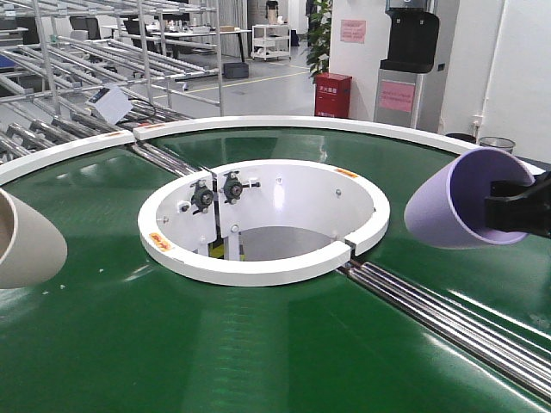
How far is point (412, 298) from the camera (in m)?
0.828
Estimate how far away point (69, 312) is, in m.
0.786
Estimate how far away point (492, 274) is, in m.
0.891
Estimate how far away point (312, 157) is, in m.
1.549
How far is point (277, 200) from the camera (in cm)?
139.6
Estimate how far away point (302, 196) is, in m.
1.371
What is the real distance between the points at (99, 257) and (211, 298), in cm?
30.6
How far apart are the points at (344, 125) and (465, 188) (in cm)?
139.1
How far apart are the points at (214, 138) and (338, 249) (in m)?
1.062
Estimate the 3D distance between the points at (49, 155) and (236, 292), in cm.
98.2
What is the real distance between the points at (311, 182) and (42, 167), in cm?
88.2
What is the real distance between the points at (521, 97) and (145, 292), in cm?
330.6
